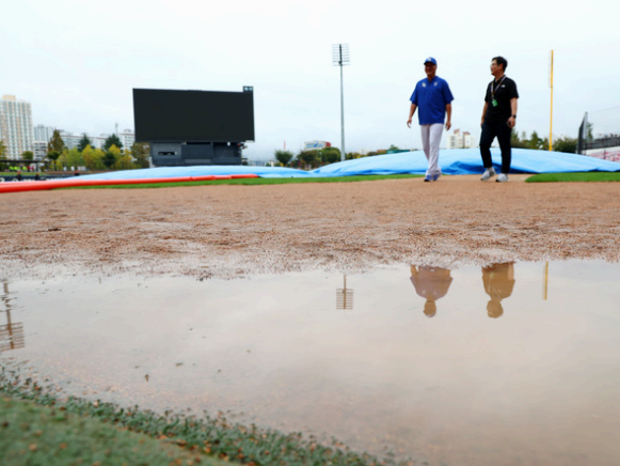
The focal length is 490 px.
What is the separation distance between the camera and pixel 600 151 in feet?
49.0

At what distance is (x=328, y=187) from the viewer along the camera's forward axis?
6497mm

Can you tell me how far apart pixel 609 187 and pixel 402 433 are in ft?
18.5

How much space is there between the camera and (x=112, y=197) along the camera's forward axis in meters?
5.65

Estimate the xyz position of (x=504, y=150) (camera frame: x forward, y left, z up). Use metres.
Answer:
(6.31, -2.51, 1.07)

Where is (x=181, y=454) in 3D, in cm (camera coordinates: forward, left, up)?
(62, 16, -28)

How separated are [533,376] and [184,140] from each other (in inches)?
1210

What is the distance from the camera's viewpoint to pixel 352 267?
65.4 inches

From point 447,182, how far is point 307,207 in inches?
127

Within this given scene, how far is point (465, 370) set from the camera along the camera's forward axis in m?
0.87

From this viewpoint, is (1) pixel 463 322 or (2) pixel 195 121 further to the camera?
(2) pixel 195 121

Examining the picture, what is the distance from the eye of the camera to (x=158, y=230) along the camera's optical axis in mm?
2689

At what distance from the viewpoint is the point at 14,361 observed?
926mm

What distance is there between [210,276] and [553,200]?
3.35 meters

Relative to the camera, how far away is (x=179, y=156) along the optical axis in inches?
1250

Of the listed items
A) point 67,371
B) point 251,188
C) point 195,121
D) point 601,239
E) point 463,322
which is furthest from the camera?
point 195,121

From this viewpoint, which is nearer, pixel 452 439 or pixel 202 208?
pixel 452 439

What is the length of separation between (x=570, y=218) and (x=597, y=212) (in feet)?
1.46

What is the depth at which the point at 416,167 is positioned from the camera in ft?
33.1

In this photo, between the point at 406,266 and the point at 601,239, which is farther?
the point at 601,239

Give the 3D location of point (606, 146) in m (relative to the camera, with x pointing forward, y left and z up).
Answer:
(15.21, -9.28, 2.69)

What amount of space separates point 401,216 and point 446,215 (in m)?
0.29

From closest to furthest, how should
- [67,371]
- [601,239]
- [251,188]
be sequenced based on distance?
[67,371] < [601,239] < [251,188]
